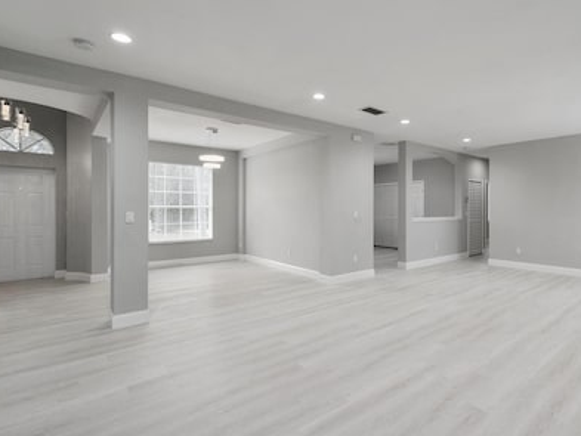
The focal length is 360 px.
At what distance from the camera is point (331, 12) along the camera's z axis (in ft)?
8.15

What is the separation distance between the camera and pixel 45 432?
7.89 ft

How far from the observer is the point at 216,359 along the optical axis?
10.5 feet

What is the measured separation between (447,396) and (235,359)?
1725 mm

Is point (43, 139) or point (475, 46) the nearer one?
point (475, 46)

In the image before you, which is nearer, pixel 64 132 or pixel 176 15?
pixel 176 15

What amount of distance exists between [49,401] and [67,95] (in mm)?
3731

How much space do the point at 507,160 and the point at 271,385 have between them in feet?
22.2

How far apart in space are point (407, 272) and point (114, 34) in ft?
18.9

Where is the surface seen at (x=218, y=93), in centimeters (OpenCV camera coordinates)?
(-81, -152, 459)

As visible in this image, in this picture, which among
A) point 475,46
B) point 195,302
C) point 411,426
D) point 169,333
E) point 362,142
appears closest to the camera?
point 411,426

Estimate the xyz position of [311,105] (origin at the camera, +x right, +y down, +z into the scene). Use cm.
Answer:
(34, -154, 489)

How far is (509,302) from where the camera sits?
14.1 feet

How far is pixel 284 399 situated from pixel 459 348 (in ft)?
5.30

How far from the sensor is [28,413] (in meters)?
2.66

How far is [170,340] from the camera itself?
3.77 m

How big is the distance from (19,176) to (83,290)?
8.69 feet

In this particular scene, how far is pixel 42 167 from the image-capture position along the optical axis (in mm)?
7521

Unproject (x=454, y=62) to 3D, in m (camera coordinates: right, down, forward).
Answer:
(1.57, -1.48, 3.11)

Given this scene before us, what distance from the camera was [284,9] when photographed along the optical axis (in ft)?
8.28

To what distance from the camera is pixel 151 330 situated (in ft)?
13.5

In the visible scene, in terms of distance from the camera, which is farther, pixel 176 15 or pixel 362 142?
pixel 362 142

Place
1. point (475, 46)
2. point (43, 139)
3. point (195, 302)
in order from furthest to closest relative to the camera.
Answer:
point (43, 139), point (195, 302), point (475, 46)
